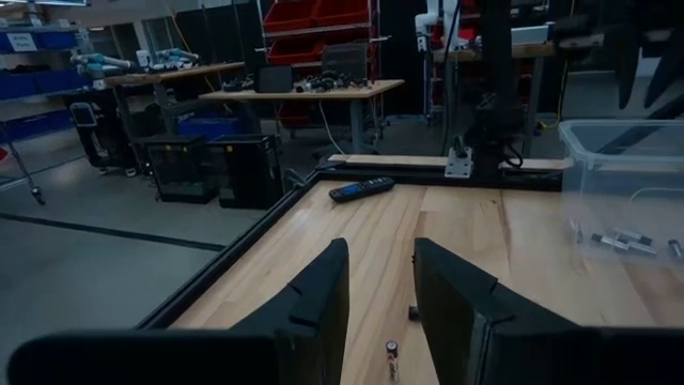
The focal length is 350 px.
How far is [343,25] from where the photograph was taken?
3332mm

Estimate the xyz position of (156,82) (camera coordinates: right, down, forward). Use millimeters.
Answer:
(-1691, -1015, 3094)

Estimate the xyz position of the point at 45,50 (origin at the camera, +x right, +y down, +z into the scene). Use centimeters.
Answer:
(-391.0, -189.3, 448.3)

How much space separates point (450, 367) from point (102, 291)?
2273 mm

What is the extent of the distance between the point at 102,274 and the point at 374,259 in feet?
6.966

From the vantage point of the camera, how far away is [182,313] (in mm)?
435

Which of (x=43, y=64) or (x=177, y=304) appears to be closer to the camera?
(x=177, y=304)

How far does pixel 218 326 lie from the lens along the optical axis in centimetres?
41.3

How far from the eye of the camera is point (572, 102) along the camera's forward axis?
3.863 m

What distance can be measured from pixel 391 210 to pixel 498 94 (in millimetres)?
286

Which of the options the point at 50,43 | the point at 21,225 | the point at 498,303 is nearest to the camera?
the point at 498,303

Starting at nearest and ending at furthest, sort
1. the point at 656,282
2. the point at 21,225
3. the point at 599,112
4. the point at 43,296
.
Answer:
the point at 656,282 → the point at 43,296 → the point at 21,225 → the point at 599,112

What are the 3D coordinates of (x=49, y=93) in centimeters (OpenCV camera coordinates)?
(-390.2, -135.0, 453.4)

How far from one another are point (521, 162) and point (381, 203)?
0.968 ft

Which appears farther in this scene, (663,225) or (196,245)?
(196,245)

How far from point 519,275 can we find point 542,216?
0.575 ft

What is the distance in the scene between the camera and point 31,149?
15.081 ft

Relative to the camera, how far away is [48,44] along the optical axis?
449.0cm

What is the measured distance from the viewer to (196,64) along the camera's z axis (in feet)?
11.770

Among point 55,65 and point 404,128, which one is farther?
point 55,65

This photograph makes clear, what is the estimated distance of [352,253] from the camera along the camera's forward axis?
1.725ft

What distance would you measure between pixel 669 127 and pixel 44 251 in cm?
313.6

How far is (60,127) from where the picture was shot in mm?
4963
